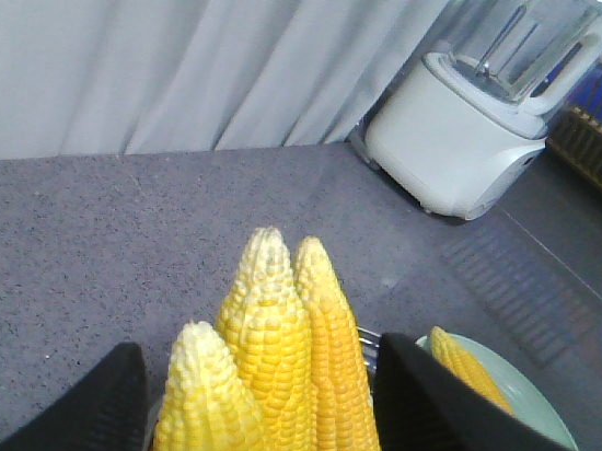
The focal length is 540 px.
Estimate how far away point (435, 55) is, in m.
0.755
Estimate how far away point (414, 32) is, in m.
0.727
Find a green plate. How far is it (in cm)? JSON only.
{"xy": [533, 409], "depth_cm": 55.2}
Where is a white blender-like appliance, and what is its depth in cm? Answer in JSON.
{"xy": [461, 128], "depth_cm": 72.1}
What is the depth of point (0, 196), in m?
0.451
